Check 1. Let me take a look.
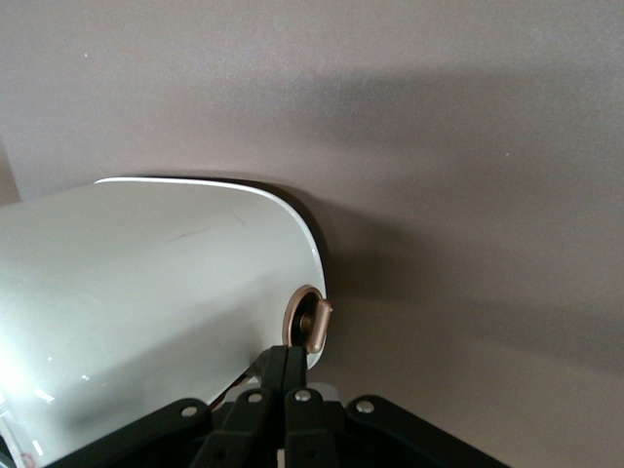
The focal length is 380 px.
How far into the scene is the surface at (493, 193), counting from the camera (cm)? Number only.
18.0
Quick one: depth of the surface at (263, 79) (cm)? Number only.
22.0
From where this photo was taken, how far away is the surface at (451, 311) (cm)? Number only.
21.0
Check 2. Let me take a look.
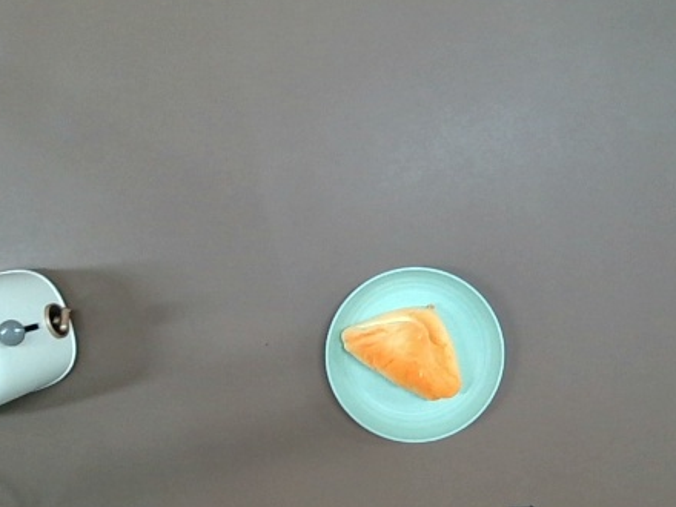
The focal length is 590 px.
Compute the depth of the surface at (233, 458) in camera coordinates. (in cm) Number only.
69.5
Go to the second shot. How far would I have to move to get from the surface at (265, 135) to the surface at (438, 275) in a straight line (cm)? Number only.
24.8
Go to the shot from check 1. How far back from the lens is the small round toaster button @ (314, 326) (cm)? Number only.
20.3
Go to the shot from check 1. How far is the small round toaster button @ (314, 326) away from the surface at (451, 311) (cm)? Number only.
7.8
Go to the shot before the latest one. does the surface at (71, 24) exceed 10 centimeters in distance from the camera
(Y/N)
Y
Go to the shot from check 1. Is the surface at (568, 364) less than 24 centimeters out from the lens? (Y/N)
Y
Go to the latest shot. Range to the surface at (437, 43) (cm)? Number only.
65.9
